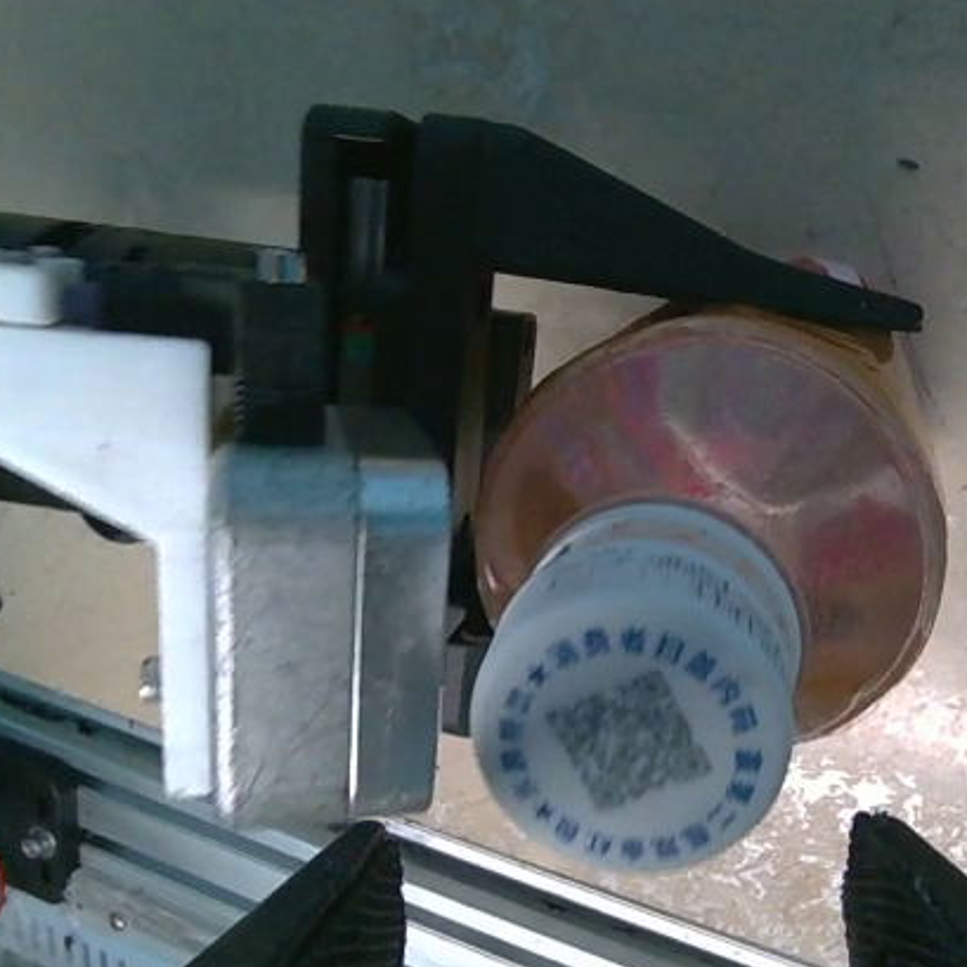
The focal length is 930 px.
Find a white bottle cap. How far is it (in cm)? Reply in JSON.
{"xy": [630, 705], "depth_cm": 8.3}
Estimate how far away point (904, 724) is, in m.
0.268
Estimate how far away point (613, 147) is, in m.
0.257
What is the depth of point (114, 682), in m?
0.381
